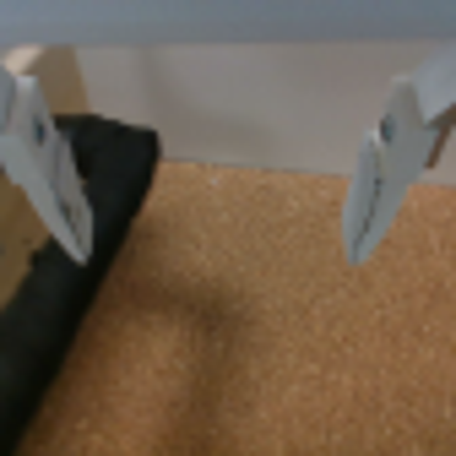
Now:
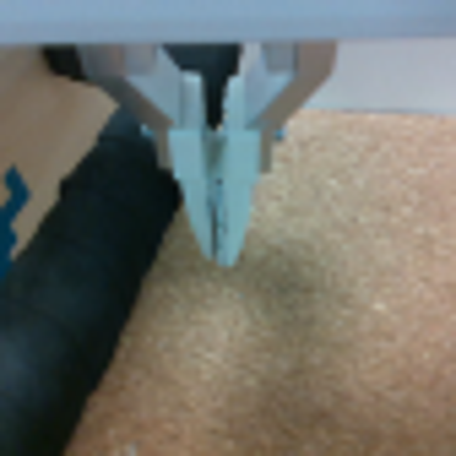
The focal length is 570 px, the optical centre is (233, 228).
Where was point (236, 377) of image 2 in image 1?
out of view
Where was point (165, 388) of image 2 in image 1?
out of view
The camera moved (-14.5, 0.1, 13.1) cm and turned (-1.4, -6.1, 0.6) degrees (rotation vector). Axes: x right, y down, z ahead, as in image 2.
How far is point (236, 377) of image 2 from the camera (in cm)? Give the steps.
Match in image 1: out of view, so can't triangulate
Depth: about 28.4 cm
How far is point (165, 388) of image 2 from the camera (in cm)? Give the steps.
Match in image 1: out of view, so can't triangulate
Depth: about 28.5 cm
